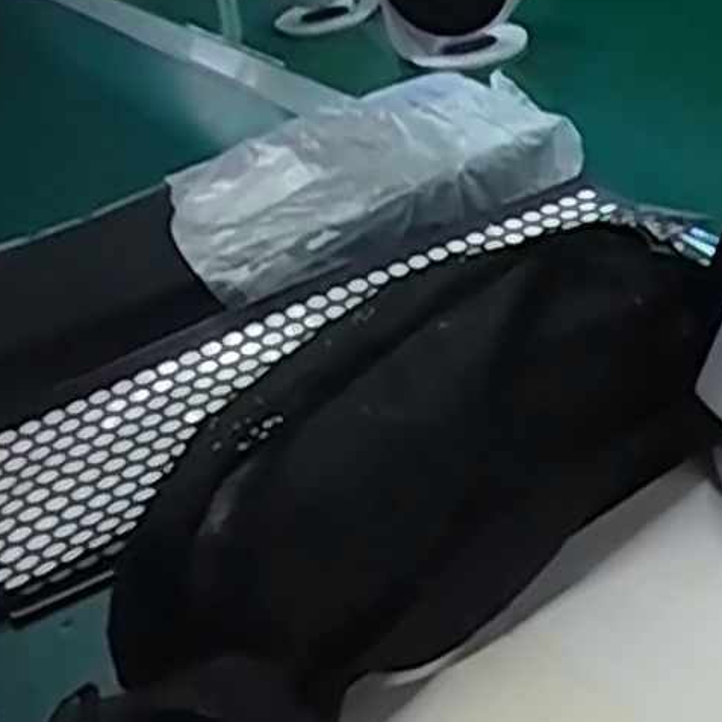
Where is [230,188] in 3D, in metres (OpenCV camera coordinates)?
(-0.071, -0.094, 0.649)

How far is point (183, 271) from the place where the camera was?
590 mm

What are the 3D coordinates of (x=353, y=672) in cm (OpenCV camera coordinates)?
(-0.2, 9.8, 37.4)

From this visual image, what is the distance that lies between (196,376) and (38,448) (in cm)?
7.8

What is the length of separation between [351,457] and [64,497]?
188mm

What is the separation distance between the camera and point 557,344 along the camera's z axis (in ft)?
1.313

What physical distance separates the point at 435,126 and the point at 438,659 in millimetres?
347

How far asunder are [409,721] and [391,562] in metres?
0.050

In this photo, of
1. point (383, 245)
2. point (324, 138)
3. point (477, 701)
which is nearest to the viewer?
point (477, 701)

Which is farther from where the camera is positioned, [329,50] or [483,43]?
[329,50]

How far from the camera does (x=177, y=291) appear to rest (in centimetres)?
58.6

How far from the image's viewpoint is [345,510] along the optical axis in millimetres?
370

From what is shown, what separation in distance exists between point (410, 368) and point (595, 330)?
0.069 metres

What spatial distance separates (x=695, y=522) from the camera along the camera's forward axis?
0.413m

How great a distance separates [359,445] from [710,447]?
5.76 inches

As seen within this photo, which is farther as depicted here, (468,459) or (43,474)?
(43,474)

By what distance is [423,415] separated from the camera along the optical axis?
386mm

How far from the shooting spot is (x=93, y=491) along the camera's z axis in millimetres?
515

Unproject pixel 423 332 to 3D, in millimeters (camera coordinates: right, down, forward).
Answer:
(21, -10, 401)

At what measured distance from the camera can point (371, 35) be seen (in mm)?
1078

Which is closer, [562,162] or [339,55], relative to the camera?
[562,162]

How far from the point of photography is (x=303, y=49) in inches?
42.34

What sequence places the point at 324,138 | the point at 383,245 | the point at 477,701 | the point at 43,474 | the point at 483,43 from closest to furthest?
the point at 477,701, the point at 43,474, the point at 383,245, the point at 324,138, the point at 483,43
